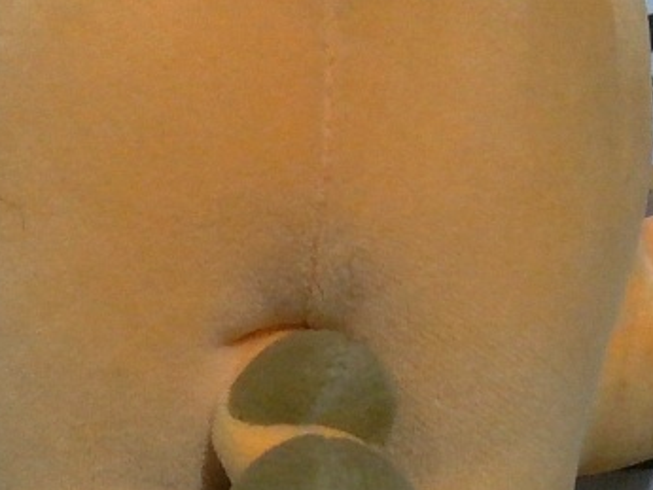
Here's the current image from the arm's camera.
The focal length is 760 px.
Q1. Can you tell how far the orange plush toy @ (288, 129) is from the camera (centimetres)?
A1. Roughly 8.6 centimetres

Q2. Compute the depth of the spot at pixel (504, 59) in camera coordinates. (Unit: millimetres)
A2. Roughly 94 millimetres

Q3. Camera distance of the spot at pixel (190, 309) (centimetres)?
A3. Roughly 8.8 centimetres

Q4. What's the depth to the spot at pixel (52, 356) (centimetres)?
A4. Roughly 9.1 centimetres

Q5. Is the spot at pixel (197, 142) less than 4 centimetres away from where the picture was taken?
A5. Nope

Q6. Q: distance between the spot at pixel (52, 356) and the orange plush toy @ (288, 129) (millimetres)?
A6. Roughly 41 millimetres

